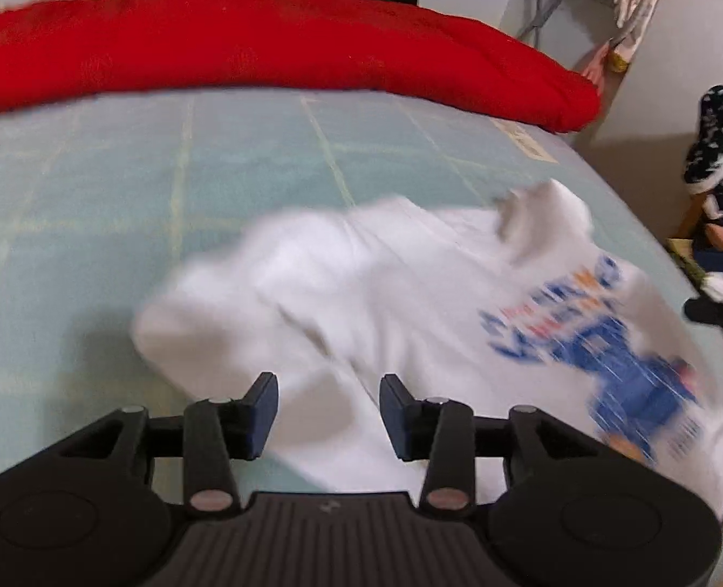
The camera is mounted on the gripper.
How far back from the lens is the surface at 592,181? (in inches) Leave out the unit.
25.0
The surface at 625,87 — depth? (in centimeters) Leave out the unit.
132.8
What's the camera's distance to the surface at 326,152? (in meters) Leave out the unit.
0.411
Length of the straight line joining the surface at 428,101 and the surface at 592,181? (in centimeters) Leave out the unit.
33.4
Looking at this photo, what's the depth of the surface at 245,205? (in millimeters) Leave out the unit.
321
